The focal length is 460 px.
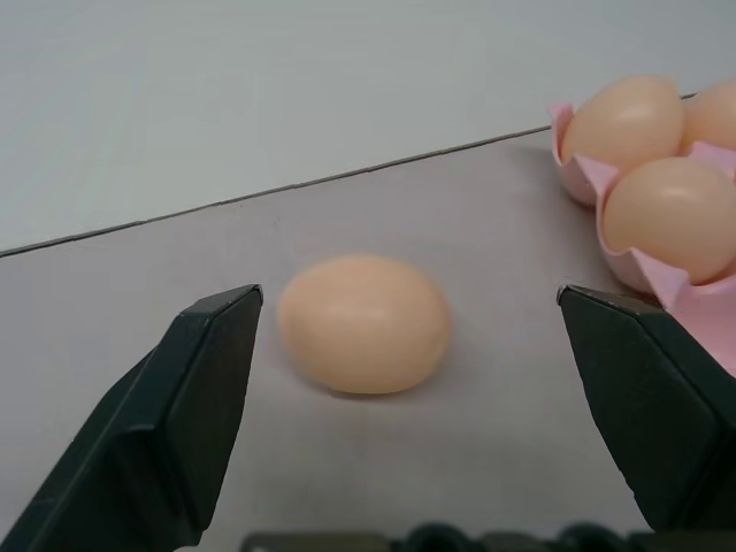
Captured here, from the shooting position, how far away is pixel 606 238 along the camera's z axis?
0.150m

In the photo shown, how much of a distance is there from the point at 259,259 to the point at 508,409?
0.317 ft

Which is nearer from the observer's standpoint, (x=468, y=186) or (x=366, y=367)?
(x=366, y=367)

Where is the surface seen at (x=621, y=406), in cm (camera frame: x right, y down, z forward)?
(4.4, 2.2, 7.7)

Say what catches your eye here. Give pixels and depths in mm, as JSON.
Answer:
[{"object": "egg", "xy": [362, 322], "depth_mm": 114}]

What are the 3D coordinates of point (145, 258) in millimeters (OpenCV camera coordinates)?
(-79, -7, 159)

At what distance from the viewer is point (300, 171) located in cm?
19.1

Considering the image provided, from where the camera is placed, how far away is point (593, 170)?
160mm

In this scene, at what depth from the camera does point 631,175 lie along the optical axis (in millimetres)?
144

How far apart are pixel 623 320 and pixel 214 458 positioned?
7.2 centimetres

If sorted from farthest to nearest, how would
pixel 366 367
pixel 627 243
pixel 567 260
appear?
pixel 567 260
pixel 627 243
pixel 366 367

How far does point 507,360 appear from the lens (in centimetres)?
14.2

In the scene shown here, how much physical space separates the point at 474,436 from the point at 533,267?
0.232ft

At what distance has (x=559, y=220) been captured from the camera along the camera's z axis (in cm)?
18.3

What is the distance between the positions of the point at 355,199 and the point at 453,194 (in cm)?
4.1

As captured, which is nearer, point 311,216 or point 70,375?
point 70,375

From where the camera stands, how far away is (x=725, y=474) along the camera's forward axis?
0.059 meters

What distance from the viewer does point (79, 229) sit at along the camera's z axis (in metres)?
0.165
